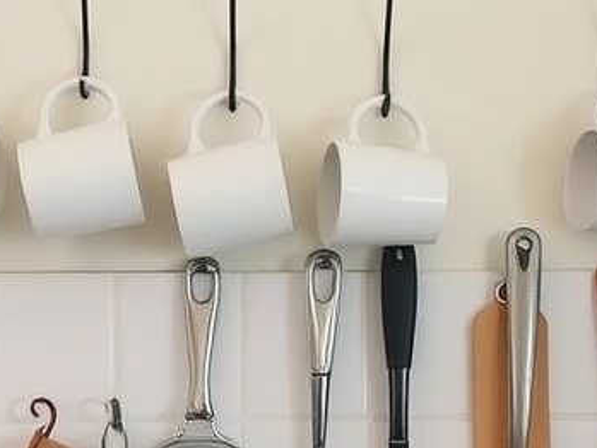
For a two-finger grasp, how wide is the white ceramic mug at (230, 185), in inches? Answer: Around 3.3 inches
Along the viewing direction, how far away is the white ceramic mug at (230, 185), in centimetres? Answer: Around 151.0 centimetres
